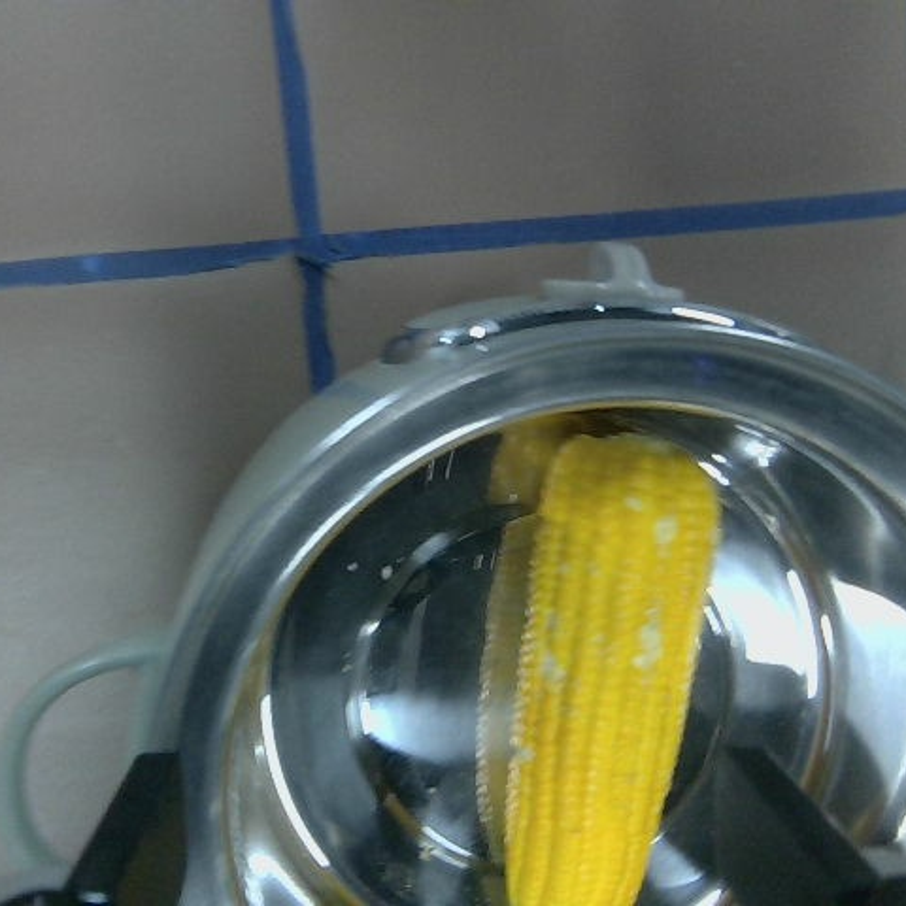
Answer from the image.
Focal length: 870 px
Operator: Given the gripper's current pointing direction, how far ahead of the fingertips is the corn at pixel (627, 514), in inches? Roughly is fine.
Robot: about 4 in
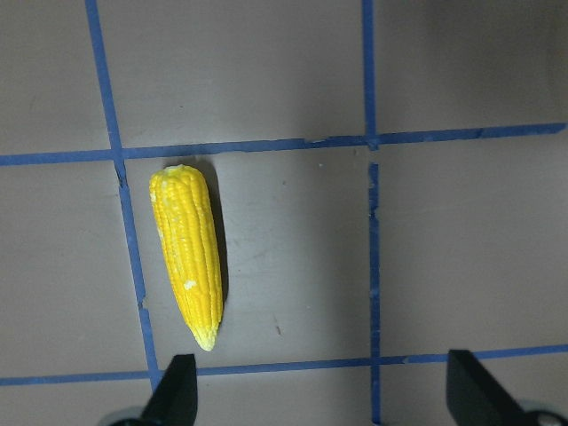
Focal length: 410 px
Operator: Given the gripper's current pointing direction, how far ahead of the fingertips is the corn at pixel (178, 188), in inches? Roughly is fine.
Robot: about 7 in
